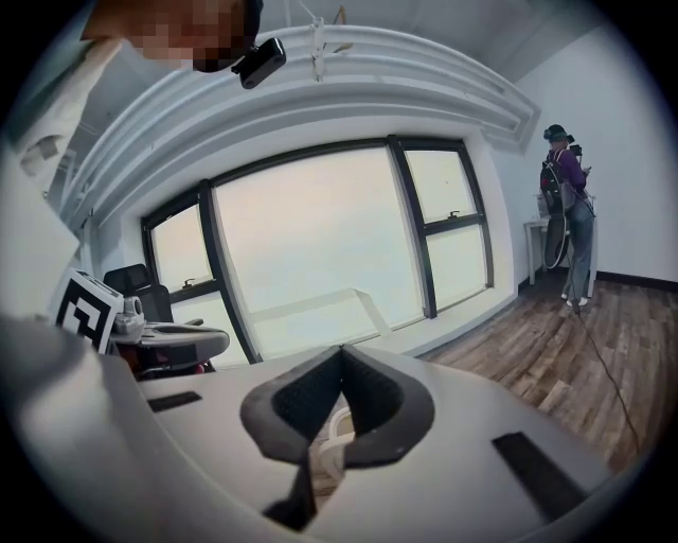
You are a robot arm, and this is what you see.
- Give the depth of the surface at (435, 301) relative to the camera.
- 131.6 cm
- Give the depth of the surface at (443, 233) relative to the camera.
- 136.6 cm
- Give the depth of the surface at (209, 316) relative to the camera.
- 116.3 cm
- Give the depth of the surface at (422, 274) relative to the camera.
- 131.9 cm
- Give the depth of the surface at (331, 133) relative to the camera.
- 101.5 cm
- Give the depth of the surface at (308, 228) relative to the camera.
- 124.7 cm
